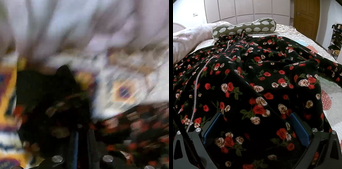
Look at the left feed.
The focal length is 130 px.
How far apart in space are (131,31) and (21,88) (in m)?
0.199

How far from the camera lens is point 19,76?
18.3 centimetres

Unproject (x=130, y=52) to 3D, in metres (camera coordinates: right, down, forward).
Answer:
(0.119, -0.086, 0.330)

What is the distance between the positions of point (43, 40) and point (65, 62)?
0.231 ft

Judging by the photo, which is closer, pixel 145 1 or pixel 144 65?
pixel 145 1

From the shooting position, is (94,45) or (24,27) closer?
(24,27)

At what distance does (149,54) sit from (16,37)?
37.9cm

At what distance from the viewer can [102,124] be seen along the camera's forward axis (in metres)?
0.201

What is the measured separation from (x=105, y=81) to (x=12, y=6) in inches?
7.64

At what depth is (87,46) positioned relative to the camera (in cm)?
23.8

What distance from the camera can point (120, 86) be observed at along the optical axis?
0.832 ft

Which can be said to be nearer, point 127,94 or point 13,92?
point 13,92

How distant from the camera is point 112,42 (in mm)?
236

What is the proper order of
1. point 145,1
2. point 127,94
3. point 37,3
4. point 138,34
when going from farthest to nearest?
point 127,94 > point 138,34 > point 145,1 > point 37,3

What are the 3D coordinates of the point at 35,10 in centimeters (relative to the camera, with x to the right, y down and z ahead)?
(-5.1, -7.9, 11.9)

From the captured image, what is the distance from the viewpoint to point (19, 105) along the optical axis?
0.165 meters

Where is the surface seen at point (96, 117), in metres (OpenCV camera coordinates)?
(0.018, 0.050, 0.202)

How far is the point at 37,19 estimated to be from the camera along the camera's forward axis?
0.428 ft

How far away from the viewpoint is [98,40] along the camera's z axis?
0.755 feet

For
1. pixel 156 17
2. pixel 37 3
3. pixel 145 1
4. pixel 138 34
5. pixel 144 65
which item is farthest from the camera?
pixel 144 65

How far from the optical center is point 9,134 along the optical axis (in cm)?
14.4

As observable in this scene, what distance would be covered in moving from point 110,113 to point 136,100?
2.87 inches

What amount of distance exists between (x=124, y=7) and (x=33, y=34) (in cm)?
12.8
